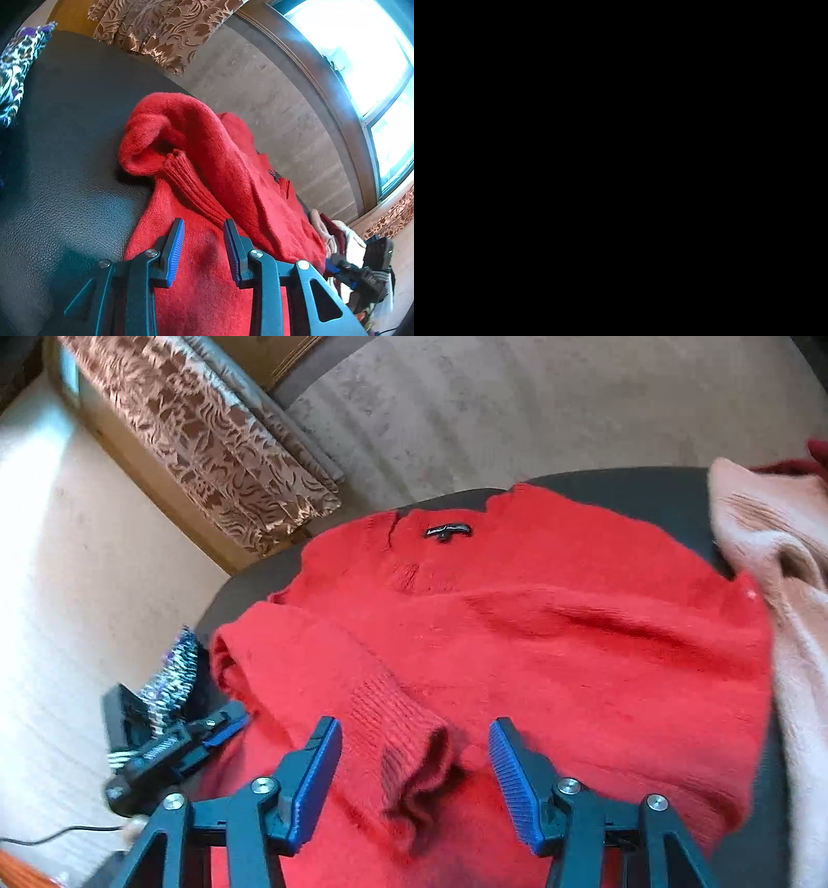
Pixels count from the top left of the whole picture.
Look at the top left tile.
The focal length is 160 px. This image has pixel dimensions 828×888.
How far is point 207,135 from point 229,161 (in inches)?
1.15

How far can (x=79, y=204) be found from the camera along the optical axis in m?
0.093

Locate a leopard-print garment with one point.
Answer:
(16,65)

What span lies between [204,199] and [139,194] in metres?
0.058

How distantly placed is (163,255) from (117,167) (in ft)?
0.319

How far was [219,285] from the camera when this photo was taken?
0.360ft

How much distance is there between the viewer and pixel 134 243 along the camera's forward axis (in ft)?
0.325

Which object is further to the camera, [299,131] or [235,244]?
[299,131]

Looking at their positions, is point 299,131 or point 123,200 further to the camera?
point 299,131

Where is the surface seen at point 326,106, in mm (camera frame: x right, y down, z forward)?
(479, -286, 446)

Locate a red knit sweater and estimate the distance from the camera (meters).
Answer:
(207,160), 0.137 meters

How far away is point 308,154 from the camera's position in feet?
1.961

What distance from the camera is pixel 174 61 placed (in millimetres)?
351

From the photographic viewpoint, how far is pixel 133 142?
0.112m

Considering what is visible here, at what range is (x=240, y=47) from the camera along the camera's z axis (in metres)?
0.399

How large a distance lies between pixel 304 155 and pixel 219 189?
644 mm

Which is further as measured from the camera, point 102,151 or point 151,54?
point 151,54

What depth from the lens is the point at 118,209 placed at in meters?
0.113

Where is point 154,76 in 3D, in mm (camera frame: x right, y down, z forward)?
(-115, -232, 295)
